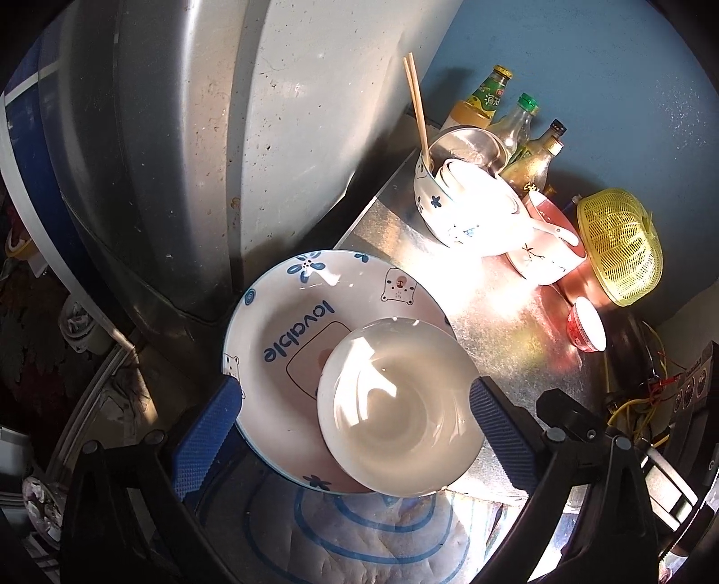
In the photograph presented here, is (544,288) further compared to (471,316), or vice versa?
(544,288)

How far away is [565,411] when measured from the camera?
0.315ft

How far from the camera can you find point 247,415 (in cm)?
15.1

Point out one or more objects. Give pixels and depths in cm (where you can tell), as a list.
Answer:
- dark box [691, 387]
- small red bowl [587, 324]: 37.2 cm
- yellow plastic basket [620, 247]

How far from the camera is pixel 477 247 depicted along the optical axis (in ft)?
1.066

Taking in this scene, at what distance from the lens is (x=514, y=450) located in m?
0.068

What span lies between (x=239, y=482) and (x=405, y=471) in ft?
0.432

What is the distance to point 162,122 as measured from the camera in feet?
0.274

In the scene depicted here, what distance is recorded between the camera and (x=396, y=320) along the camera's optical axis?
170mm

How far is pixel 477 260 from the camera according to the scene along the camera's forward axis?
0.395 m

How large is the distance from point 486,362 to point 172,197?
34.0 centimetres

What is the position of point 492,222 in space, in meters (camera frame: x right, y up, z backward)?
(0.162, 0.094, -0.300)

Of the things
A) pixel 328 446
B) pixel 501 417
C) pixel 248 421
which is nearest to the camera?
pixel 501 417

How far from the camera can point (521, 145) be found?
0.389 metres

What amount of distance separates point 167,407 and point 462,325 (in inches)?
38.09

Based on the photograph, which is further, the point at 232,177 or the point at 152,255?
the point at 152,255

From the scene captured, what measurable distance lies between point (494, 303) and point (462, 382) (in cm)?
22.8

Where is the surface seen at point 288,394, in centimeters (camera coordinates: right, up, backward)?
(-5.0, -6.8, -18.4)
